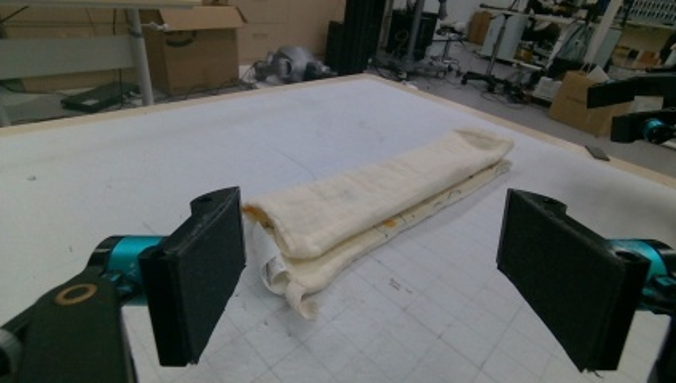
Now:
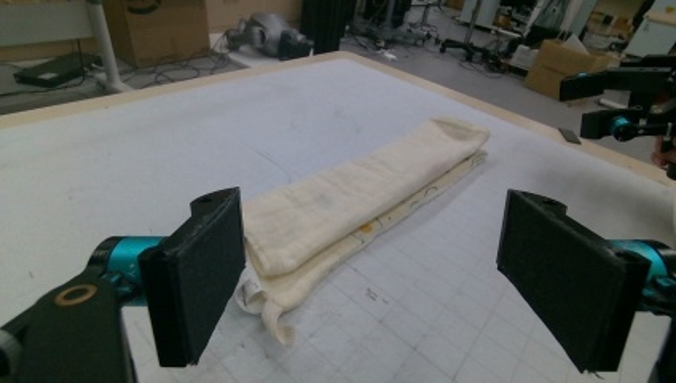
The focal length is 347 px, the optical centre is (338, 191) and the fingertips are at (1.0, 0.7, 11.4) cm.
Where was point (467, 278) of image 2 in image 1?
[493, 275]
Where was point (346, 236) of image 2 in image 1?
[370, 229]
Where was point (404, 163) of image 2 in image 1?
[427, 166]
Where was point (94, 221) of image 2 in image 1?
[131, 206]
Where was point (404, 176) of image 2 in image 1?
[427, 176]
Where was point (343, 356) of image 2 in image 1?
[366, 339]
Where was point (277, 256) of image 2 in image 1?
[302, 241]
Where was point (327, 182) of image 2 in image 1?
[351, 180]
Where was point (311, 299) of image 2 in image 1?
[334, 285]
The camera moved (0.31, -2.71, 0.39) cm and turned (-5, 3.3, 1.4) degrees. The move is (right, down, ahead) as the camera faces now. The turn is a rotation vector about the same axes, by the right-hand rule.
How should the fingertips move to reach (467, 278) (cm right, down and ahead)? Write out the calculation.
Match in image 1: (493, 275)
Lens distortion: small
With the camera's turn undone = (493, 275) rotated by (5, -3.3, -1.4) degrees = (469, 239)
Parallax in y = 239 - 278 = -39 px
Pixels from centre = 239 - 191 = 48 px
Depth = (focal length * move down - pixels from centre * move ahead) / parallax = (347 * (-2.71) - 48 * 0.39) / (-39) = (-940.37 - 18.72) / (-39) = -959.09 / (-39) = 24.6 cm
Right of the camera = (x - centre x) * depth / focal length = (467 - 338) * 24.6 / 347 = 9.1 cm
Down from the camera = (y - centre y) * depth / focal length = (278 - 191) * 24.6 / 347 = 6.2 cm
From the fingertips = (right, down, depth) - fingertips = (9.1, 6.2, 24.6) - (1.0, 0.7, 11.4) = (8.1, 5.5, 13.2) cm
Would the fingertips close on that exact spot? no
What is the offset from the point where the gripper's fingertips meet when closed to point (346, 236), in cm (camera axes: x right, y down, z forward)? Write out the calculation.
Match in image 1: (370, 229)
Lens distortion: small
With the camera's turn undone = (370, 229) rotated by (5, -3.3, -1.4) degrees = (350, 198)
Parallax in y = 198 - 236 = -38 px
Pixels from centre = 198 - 191 = 7 px
Depth = (focal length * move down - pixels from centre * move ahead) / parallax = (347 * (-2.71) - 7 * 0.39) / (-38) = (-940.37 - 2.73) / (-38) = -943.1 / (-38) = 24.8 cm
Right of the camera = (x - centre x) * depth / focal length = (346 - 338) * 24.8 / 347 = 0.6 cm
Down from the camera = (y - centre y) * depth / focal length = (236 - 191) * 24.8 / 347 = 3.2 cm
From the fingertips = (right, down, depth) - fingertips = (0.6, 3.2, 24.8) - (1.0, 0.7, 11.4) = (-0.4, 2.5, 13.4) cm
Would the fingertips close on that exact spot? no
